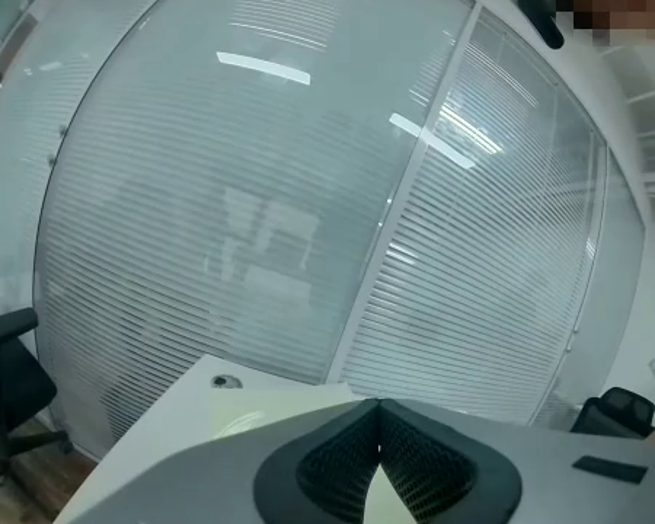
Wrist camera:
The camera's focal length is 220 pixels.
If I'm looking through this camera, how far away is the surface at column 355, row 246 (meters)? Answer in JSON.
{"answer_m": 0.531}
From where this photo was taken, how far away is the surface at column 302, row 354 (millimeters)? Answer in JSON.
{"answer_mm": 534}
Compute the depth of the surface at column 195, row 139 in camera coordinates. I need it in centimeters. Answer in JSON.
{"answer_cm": 48.9}
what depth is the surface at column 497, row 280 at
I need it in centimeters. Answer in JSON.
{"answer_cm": 56.1}
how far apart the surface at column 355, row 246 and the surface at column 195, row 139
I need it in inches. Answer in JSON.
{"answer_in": 18.7}
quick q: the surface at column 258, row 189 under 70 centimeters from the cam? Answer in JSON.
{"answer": true}
